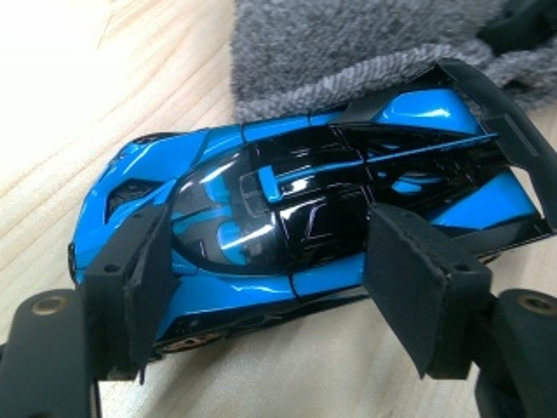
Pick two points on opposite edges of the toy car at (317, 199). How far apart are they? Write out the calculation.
Actual span ≈ 14.0 cm
Opposite edges: (70, 269), (541, 137)
Span in the image = √((541 − 70)² + (269 − 137)²) = 489 px
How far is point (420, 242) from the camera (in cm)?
7.3
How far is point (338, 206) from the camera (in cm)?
9.1
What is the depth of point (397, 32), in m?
0.13
